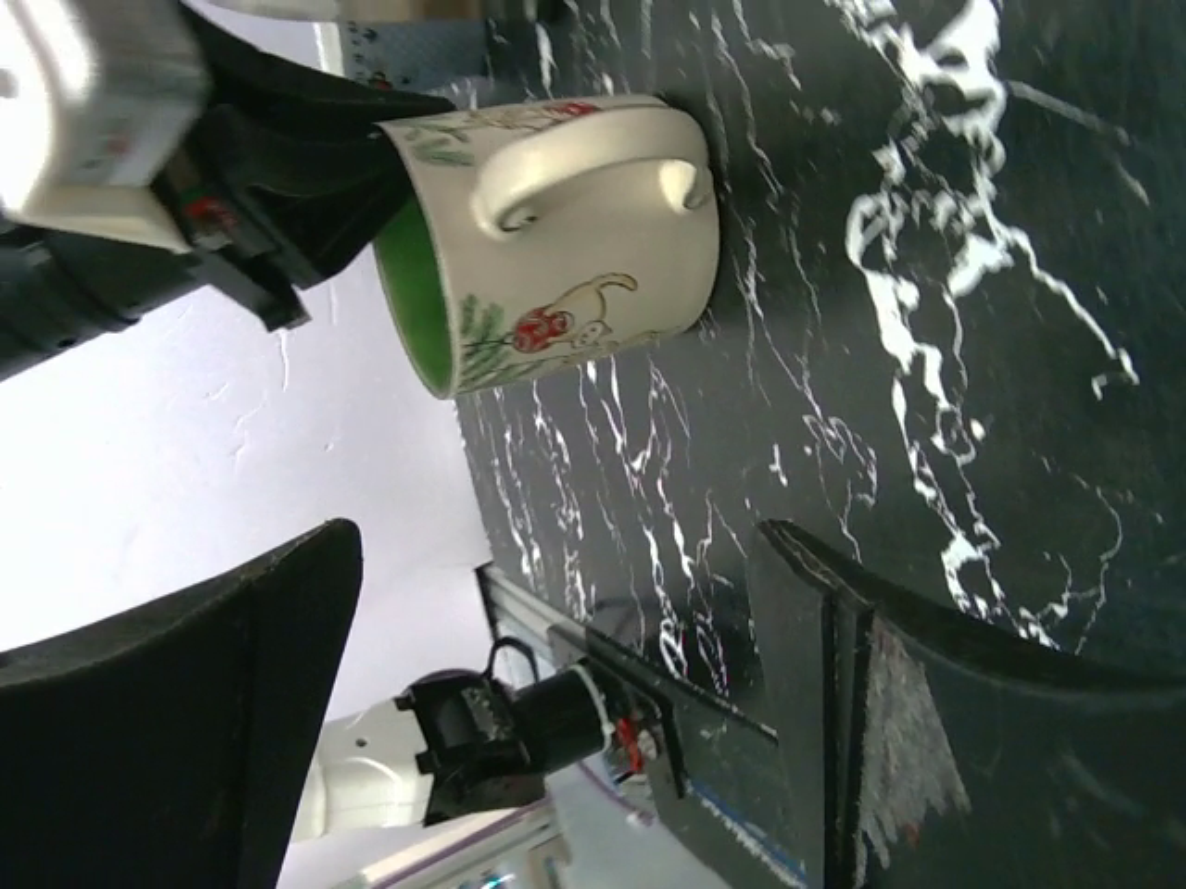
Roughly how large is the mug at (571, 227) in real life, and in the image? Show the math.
True size ≈ 14.6 cm
Edge pixels: (378, 269), (715, 197)
Size in pixels = √((715 − 378)² + (269 − 197)²) = 345 px
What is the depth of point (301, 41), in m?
0.705
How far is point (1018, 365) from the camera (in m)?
0.183
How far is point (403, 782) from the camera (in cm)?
43.2
